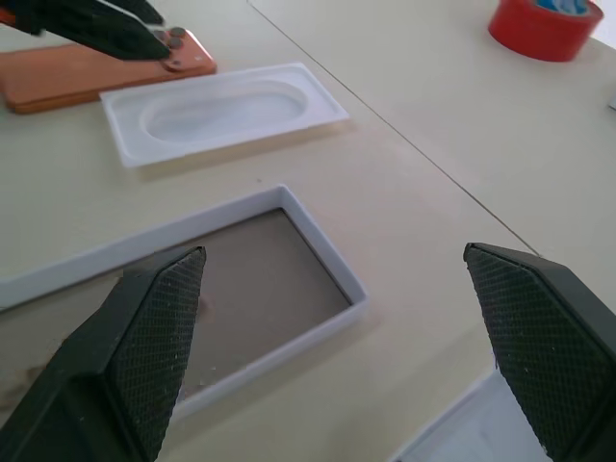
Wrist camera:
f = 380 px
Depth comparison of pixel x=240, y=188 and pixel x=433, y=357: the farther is pixel x=240, y=188.
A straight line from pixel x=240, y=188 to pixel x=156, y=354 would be 7.9 inches long.
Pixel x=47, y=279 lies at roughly 7.8 inches from the camera.
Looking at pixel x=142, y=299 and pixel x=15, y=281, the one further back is pixel x=15, y=281.
